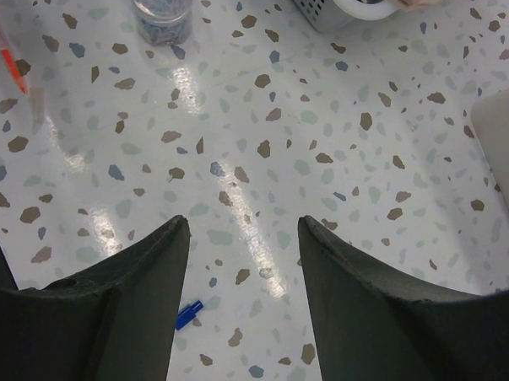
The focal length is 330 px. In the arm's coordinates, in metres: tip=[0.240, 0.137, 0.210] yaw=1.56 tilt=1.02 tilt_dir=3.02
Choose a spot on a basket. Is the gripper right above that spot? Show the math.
Basket: pixel (322, 3)
Going straight down, the gripper lands at: (211, 226)
Offset right in the image ≈ 0.102 m
Offset up in the image ≈ 0.218 m
Image right, in the arm's axes = (cos(yaw), sin(yaw)) = (cos(1.56), sin(1.56)) = (0.011, 1.000)
Image up, in the arm's axes = (-sin(yaw), cos(yaw)) = (-1.000, 0.011)
Move = offset right × image right + offset up × image up = 0.102 × (0.011, 1.000) + 0.218 × (-1.000, 0.011) = (-0.217, 0.104) m
Target = tip + move = (0.240, 0.137) + (-0.217, 0.104) = (0.023, 0.241) m
Distance to move = √((-0.217)² + 0.104²) = 0.241 m
Lined up (within 0.02 m)? 0.241 ≥ 0.02, so no
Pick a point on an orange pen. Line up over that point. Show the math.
Orange pen: pixel (1, 41)
Going straight down, the gripper lands at: (211, 226)
Offset right in the image ≈ -0.212 m
Offset up in the image ≈ 0.183 m
Image right, in the arm's axes = (cos(yaw), sin(yaw)) = (cos(1.56), sin(1.56)) = (0.011, 1.000)
Image up, in the arm's axes = (-sin(yaw), cos(yaw)) = (-1.000, 0.011)
Move = offset right × image right + offset up × image up = -0.212 × (0.011, 1.000) + 0.183 × (-1.000, 0.011) = (-0.185, -0.210) m
Target = tip + move = (0.240, 0.137) + (-0.185, -0.210) = (0.055, -0.073) m
Distance to move = √((-0.185)² + (-0.210)²) = 0.280 m
Lined up already (within 0.02 m)? 0.280 ≥ 0.02, so no
